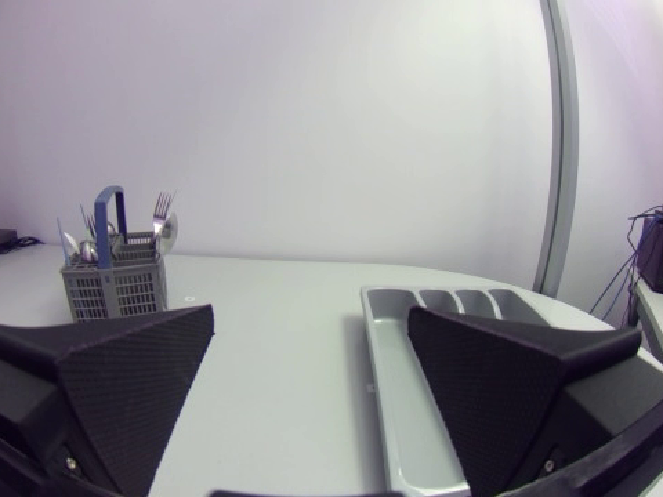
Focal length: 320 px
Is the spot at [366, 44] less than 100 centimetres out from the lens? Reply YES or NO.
YES

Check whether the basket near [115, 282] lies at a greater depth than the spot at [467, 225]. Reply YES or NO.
NO

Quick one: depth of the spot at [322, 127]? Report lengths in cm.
It's roughly 73.8 centimetres from the lens.

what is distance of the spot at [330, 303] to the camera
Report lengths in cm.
It's 57.4 centimetres away.

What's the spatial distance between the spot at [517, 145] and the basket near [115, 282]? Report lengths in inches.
Estimated: 38.7 inches.

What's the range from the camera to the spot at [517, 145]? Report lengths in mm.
Depth: 758 millimetres.

